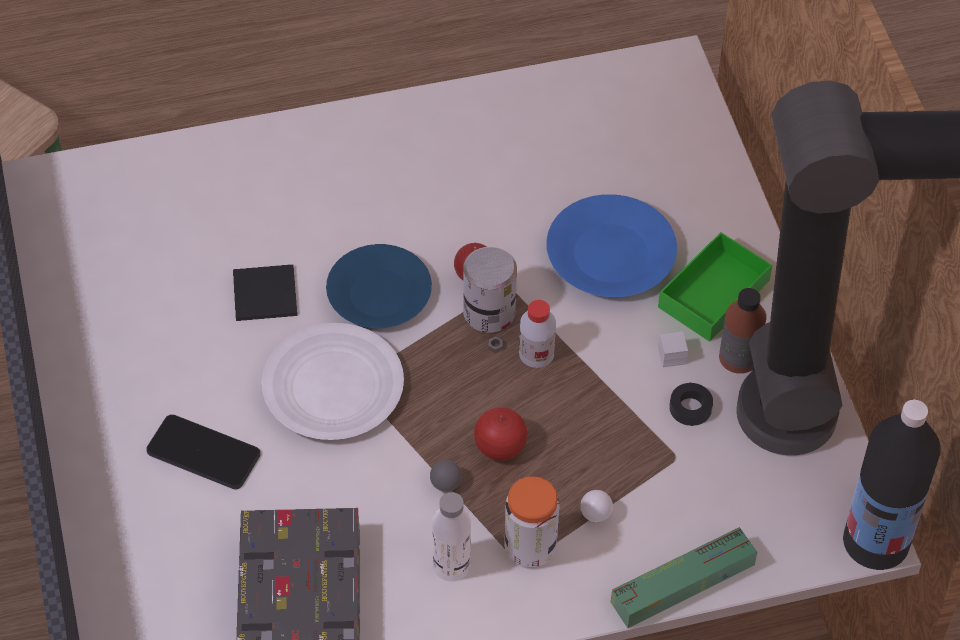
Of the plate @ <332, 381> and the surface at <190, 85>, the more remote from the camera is the surface at <190, 85>.
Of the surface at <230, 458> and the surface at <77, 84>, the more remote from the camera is the surface at <77, 84>.
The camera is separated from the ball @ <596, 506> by 2.91m.
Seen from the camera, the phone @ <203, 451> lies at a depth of 3.00m.
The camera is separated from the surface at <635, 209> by 3.24m.
